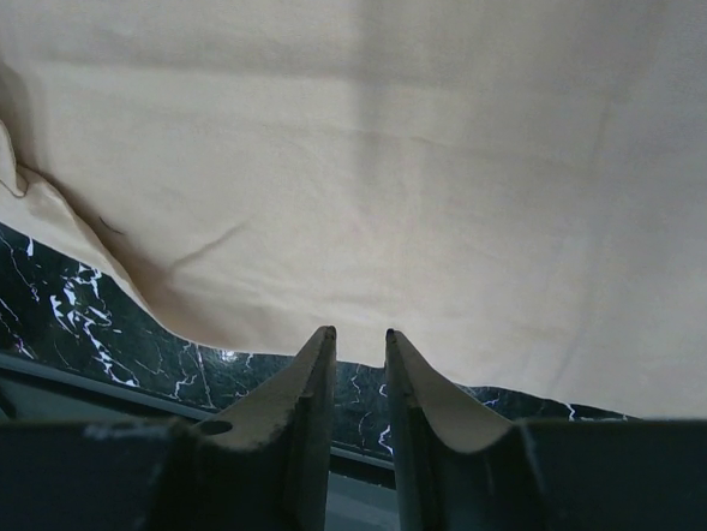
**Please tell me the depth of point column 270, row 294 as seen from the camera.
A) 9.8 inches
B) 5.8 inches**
A

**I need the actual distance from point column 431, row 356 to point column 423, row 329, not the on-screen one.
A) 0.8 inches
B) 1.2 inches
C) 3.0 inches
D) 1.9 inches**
A

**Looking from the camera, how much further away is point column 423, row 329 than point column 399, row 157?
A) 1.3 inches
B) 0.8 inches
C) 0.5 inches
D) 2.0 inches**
D

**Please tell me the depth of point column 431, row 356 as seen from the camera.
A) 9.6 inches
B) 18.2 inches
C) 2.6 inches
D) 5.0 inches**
A

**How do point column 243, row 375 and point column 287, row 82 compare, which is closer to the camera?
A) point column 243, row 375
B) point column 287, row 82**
B

